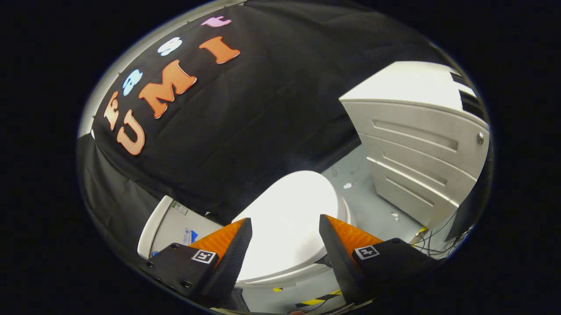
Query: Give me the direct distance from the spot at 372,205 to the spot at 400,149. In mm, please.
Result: 463
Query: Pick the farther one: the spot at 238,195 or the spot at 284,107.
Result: spot at 238,195
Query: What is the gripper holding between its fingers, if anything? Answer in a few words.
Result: Nothing, the fingers are open.
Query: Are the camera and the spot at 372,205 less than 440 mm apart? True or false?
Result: False.
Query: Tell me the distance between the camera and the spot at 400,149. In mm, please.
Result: 279
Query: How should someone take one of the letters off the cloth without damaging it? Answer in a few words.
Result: Peel it off gently by its edges.
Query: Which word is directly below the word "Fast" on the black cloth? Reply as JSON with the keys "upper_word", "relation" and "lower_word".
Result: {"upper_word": "Fast", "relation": "above", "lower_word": "UMI"}
